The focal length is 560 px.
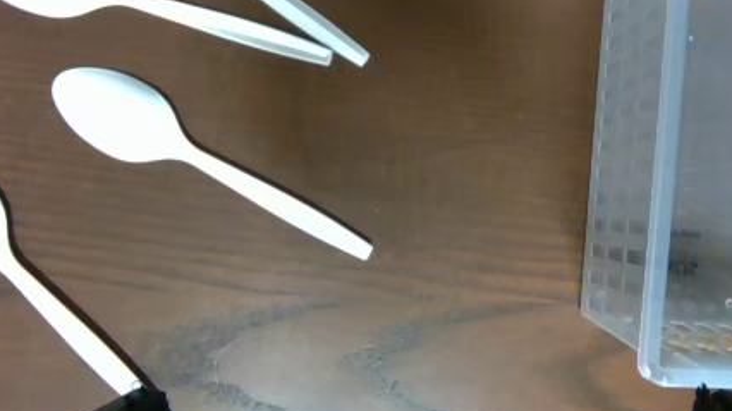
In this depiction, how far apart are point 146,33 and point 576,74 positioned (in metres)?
0.217

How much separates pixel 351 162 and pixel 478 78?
0.260 feet

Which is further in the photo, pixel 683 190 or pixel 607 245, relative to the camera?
pixel 683 190

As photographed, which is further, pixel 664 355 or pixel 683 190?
pixel 683 190

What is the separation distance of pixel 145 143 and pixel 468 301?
17.7 centimetres

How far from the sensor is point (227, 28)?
11.07 inches

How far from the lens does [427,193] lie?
286 millimetres

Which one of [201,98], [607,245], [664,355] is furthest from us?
[201,98]

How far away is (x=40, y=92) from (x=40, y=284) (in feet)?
0.295

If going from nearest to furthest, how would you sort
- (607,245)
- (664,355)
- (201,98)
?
1. (664,355)
2. (607,245)
3. (201,98)

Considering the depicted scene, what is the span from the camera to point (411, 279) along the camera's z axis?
0.286 m

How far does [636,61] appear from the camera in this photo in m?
0.240

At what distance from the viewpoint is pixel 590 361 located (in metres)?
0.290

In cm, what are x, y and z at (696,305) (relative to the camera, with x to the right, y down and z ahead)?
(18.5, 5.6, 29.2)

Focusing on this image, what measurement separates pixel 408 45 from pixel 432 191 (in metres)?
0.075

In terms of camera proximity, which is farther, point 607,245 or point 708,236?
point 708,236

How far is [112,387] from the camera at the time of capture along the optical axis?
0.279 meters

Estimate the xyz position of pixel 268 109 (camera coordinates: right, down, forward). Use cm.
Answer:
(-4.7, -4.7, 28.3)

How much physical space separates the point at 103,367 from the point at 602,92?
0.283 meters

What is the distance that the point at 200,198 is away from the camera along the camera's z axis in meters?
0.281

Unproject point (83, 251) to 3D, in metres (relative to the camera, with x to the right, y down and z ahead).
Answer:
(-0.133, 0.022, 0.279)

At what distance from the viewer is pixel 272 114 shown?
0.928 ft

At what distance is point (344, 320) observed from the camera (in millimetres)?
284
